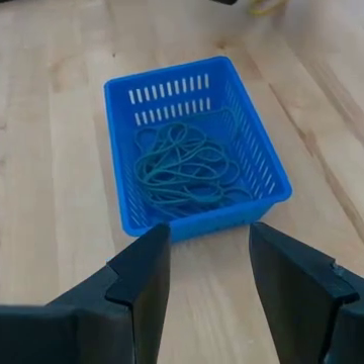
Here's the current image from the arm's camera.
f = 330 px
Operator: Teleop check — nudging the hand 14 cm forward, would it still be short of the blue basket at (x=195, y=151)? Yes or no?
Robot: Yes.
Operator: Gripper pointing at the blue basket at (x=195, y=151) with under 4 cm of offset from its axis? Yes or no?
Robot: Yes.
